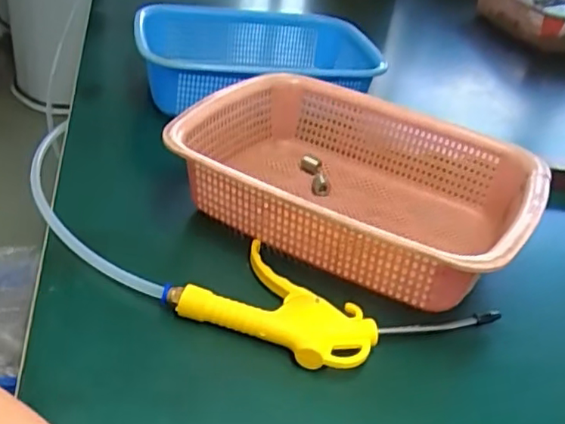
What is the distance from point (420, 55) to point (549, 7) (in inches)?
20.62

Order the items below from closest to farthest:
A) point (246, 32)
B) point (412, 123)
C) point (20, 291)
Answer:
point (412, 123)
point (246, 32)
point (20, 291)

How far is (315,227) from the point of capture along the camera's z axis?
450 millimetres

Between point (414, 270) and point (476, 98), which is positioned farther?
point (476, 98)

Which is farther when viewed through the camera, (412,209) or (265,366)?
(412,209)

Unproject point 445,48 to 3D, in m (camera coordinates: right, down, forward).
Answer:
(0.399, -0.403, 1.503)

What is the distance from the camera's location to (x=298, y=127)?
2.066 feet

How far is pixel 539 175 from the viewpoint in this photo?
1.625 ft

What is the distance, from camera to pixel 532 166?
50.5 centimetres

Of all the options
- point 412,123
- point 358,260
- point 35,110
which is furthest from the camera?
point 35,110

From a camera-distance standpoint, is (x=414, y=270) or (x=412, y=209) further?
(x=412, y=209)

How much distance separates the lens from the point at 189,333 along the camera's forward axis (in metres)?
0.427

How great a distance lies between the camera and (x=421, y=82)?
5.368 ft

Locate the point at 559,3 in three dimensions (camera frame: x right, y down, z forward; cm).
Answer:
(45.8, -34.5, 101.8)

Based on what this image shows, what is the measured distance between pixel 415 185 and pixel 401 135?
0.169 ft

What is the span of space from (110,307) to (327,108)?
296mm

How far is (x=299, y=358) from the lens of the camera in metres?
0.404

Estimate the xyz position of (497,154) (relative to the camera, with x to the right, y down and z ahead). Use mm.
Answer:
(191, -51, 546)

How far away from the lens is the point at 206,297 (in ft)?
1.401

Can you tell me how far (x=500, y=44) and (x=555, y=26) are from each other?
83mm

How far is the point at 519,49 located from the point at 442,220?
52.6 cm

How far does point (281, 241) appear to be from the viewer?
0.485 m

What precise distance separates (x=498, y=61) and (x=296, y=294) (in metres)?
0.711
